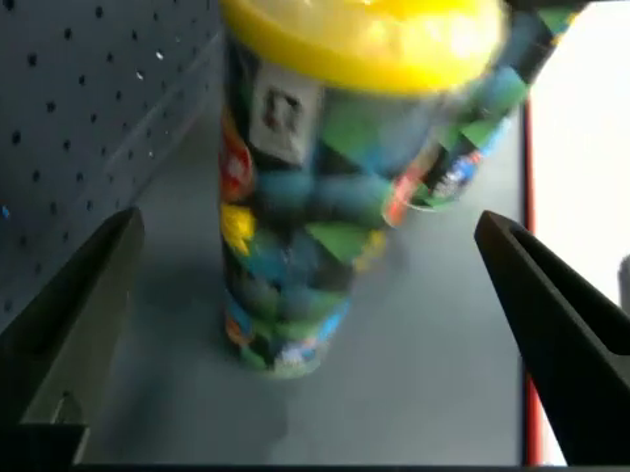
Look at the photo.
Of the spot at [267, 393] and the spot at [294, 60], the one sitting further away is the spot at [267, 393].
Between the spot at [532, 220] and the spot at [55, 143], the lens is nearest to the spot at [55, 143].
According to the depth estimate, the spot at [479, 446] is 237 mm from the camera.
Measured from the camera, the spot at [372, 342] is 266 mm away.
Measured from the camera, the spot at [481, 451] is 235 mm away.
